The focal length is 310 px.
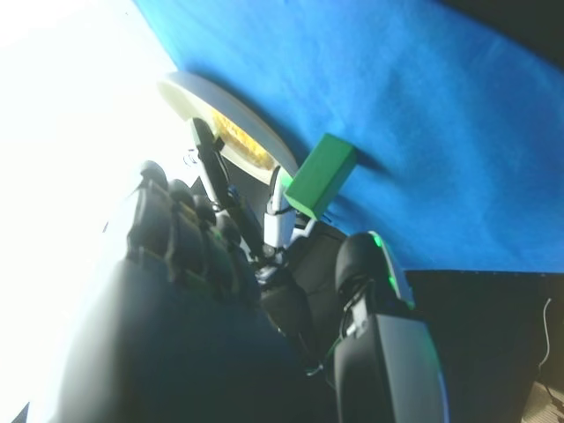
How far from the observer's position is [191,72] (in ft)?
0.816

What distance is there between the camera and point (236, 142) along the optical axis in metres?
0.372
